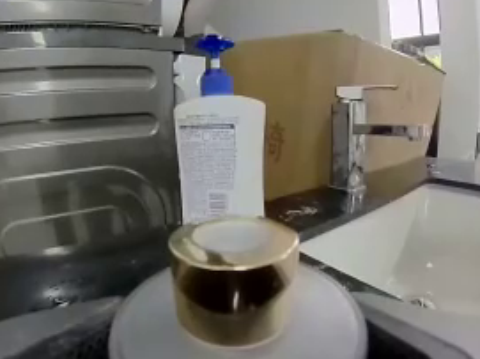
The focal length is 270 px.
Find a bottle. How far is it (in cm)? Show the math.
Position in the image: (220, 128)
Edges: (176, 129), (263, 129)
Apparent size = 263 - 176 = 87 px
Real size: about 8.2 cm
Depth = focal length * real size / apparent size = 270 * 8.2 / 87 = 25.4 cm
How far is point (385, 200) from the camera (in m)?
0.381
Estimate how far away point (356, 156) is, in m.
0.413
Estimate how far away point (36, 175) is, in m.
0.423
